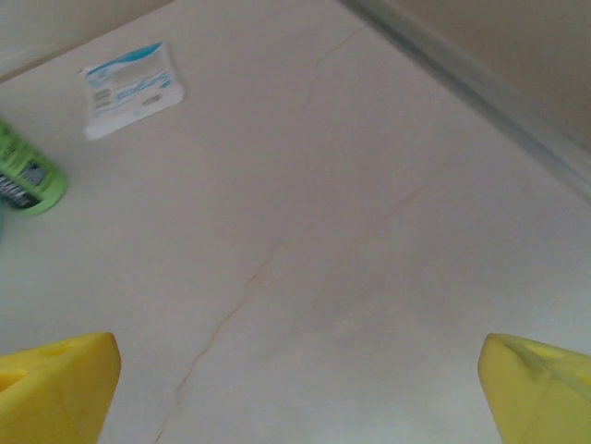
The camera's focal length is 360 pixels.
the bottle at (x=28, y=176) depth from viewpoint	10.9 inches
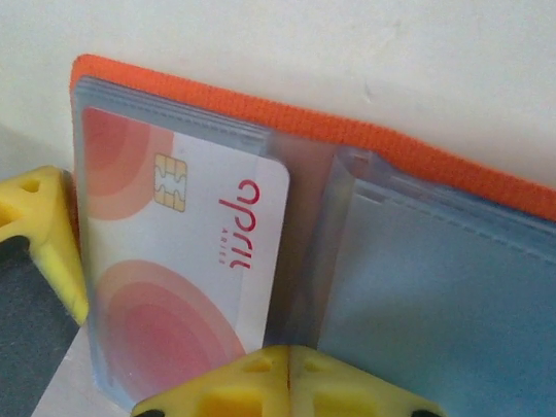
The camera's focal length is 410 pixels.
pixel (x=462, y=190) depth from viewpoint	2.7 inches
